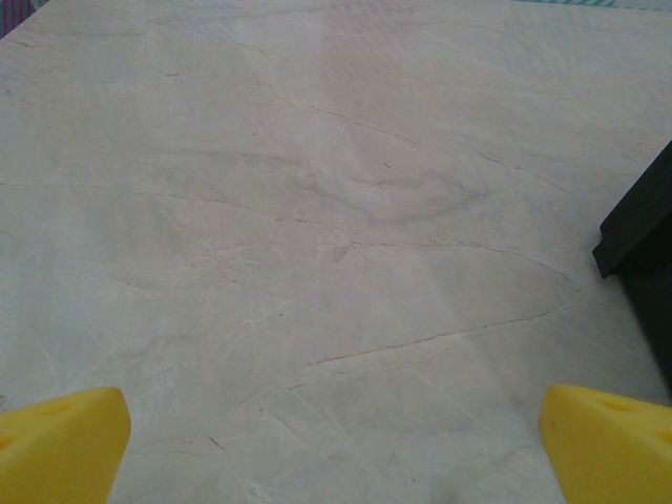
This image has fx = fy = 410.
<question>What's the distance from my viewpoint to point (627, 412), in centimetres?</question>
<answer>7.4 cm</answer>
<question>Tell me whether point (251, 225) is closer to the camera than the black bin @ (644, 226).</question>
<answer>No</answer>
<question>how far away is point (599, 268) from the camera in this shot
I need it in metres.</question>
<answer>0.178 m</answer>
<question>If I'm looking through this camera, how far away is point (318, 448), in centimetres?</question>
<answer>13.4 cm</answer>
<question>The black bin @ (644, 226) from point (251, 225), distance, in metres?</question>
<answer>0.158 m</answer>
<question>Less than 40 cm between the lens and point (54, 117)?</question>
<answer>Yes</answer>
